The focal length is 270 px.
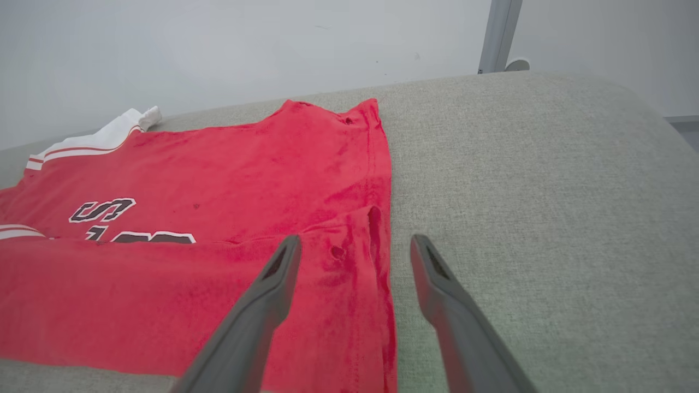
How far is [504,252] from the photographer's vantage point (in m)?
0.166

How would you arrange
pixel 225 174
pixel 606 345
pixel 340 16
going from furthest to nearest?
1. pixel 340 16
2. pixel 225 174
3. pixel 606 345

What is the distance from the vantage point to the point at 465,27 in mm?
422

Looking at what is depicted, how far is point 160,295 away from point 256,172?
115mm

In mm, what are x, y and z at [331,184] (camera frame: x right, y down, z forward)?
(-13, -8, 211)

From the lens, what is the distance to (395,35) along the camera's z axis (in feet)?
1.425

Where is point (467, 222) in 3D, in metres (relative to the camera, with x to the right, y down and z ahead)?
(0.081, 0.019, 0.182)

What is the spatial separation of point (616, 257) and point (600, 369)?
67 mm

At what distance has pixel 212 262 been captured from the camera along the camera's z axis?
18.0 centimetres

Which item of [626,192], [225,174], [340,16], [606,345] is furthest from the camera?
[340,16]

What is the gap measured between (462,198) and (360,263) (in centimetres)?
9.1

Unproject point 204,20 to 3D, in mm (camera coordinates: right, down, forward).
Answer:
(-226, -276, 413)

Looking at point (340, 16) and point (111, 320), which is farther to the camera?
point (340, 16)

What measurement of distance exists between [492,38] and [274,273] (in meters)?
0.516

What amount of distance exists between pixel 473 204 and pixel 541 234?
45mm

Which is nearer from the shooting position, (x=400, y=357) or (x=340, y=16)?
(x=400, y=357)

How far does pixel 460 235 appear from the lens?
177 mm

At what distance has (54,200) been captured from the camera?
26.1 centimetres

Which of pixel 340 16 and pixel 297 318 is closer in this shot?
pixel 297 318

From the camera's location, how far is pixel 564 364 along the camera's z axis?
0.129 m

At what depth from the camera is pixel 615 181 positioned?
0.183 metres

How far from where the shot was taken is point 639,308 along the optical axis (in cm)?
13.6

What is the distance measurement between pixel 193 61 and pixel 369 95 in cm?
36.0
